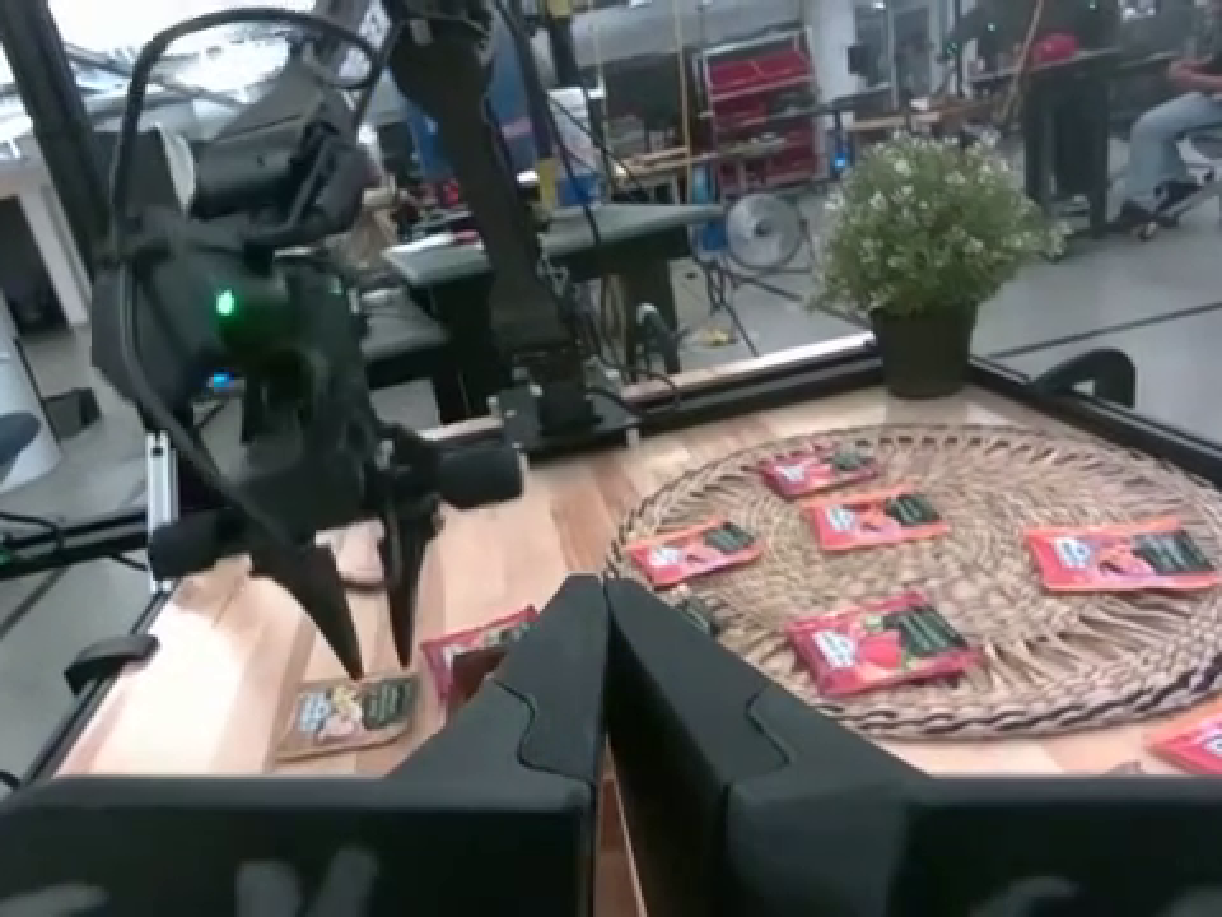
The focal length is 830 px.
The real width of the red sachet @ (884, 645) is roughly 7.6 centimeters.
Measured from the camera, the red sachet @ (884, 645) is 41.0 centimeters away.
